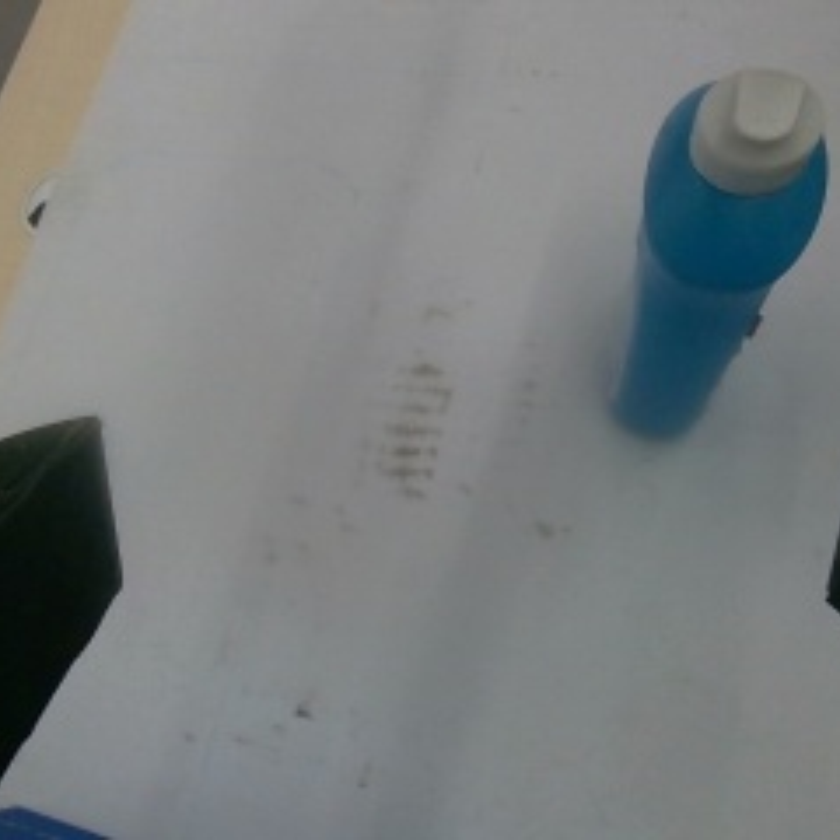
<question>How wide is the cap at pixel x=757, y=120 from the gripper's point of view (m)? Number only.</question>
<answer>0.031</answer>
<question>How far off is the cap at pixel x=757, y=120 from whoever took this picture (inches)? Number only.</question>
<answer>7.6</answer>
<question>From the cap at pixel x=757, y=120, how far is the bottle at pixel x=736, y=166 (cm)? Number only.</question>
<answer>1.3</answer>
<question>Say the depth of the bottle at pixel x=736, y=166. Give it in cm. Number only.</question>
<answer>20.4</answer>
